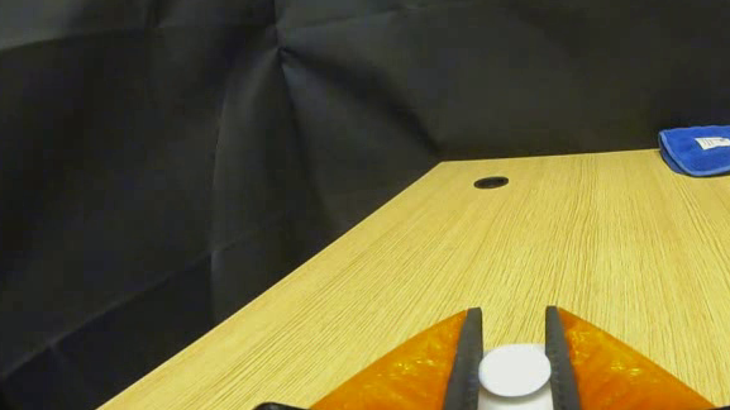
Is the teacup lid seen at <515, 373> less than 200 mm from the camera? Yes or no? yes
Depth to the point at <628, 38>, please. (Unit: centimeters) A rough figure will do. 47 cm
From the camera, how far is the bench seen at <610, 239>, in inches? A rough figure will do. 14 in
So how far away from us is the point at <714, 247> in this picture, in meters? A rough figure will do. 0.27 m
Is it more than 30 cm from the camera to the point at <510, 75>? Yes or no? yes
